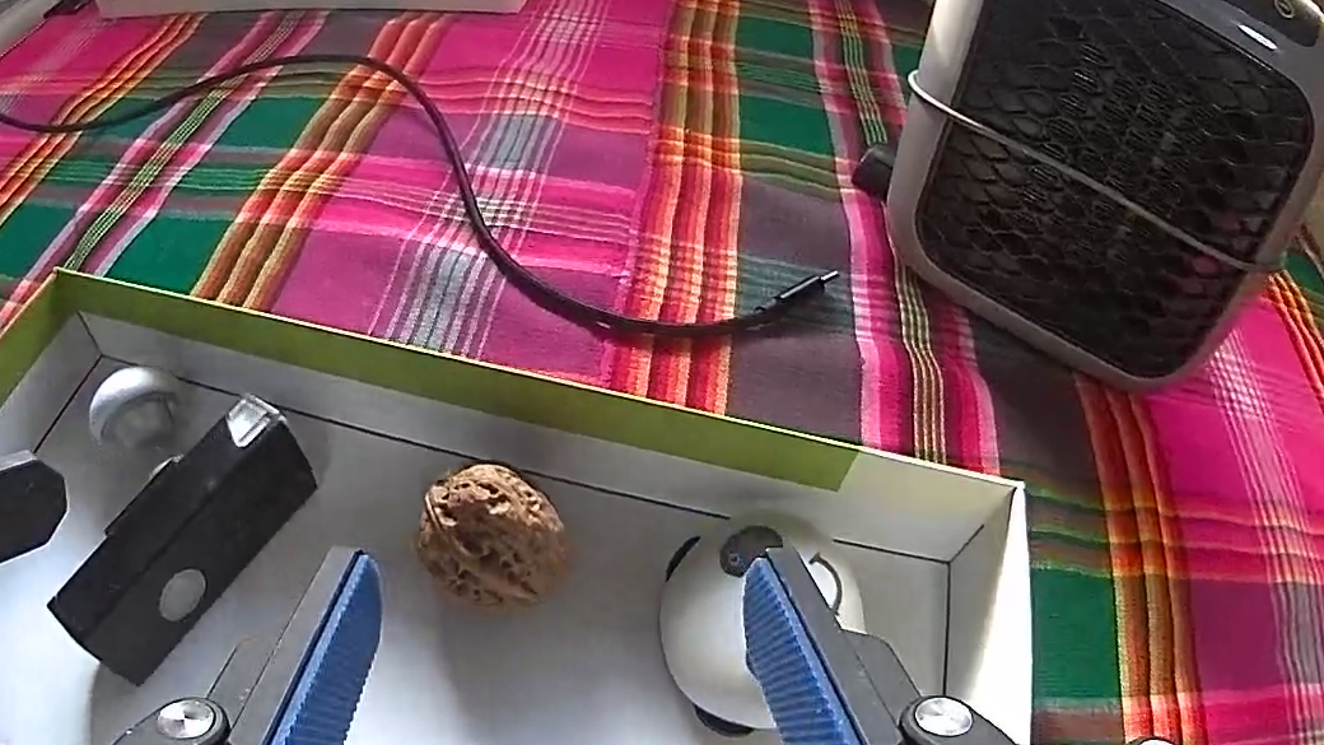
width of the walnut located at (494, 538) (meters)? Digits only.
0.031
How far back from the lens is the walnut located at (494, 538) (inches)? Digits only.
5.7
